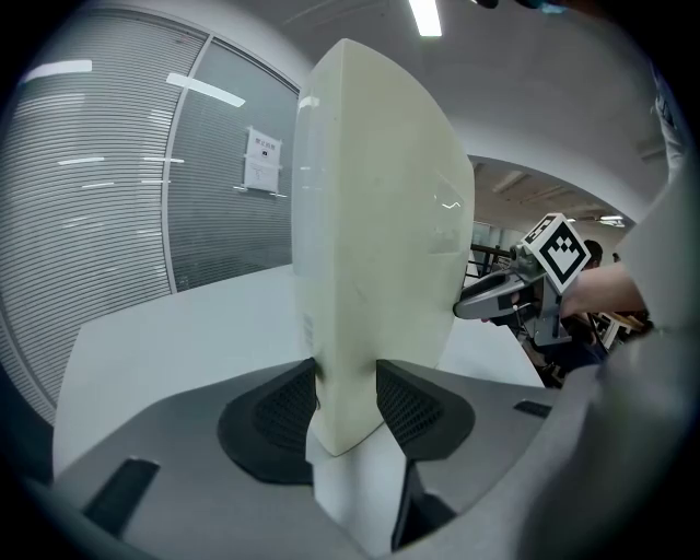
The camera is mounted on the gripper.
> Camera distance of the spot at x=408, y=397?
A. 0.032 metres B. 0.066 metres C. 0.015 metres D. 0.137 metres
B.
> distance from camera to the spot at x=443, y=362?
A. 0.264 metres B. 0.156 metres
A.
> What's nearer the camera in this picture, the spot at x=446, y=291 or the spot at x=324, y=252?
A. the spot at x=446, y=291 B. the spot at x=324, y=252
B.
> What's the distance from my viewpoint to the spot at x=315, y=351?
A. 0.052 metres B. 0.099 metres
B.
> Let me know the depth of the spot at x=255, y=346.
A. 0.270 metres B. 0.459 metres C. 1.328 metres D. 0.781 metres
A.
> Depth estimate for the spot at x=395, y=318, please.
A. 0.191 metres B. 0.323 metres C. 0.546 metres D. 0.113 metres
D.
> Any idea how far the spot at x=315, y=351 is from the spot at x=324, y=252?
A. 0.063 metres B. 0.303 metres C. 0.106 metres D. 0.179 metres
A.
